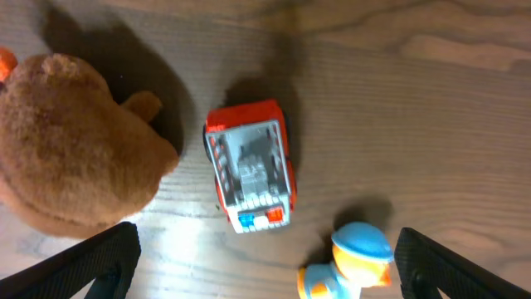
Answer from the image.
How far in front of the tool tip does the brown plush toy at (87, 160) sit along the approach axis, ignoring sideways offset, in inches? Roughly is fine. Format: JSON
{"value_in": 2}
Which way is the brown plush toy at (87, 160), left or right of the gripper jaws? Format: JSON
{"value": "left"}
